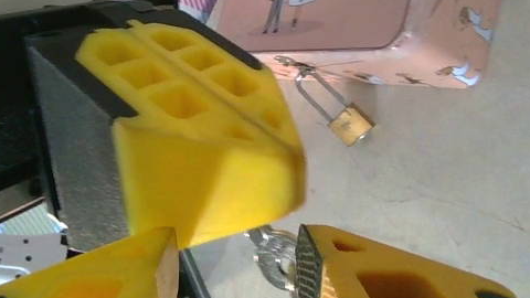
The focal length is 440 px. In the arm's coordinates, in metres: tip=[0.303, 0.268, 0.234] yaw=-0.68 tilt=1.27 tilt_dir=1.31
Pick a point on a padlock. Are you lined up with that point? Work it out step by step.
Padlock: at (350, 124)
Where the gripper would land, going straight down: (238, 250)
Offset right in the picture ≈ -0.113 m (measured parallel to the ground, though from here the point appears right of the landing spot)
Offset up in the picture ≈ 0.149 m
Picture right, in the arm's axes = (cos(yaw), sin(yaw)) = (cos(-0.68), sin(-0.68)) = (0.778, -0.629)
Picture up, in the arm's axes = (-sin(yaw), cos(yaw)) = (0.629, 0.778)
Move = offset right × picture right + offset up × picture up = -0.113 × (0.778, -0.629) + 0.149 × (0.629, 0.778) = (0.006, 0.187) m
Goal = tip + move = (0.303, 0.268) + (0.006, 0.187) = (0.309, 0.455) m
Distance to move = √(0.006² + 0.187²) = 0.187 m
Lined up (within 0.02 m)? 0.187 ≥ 0.02, so no
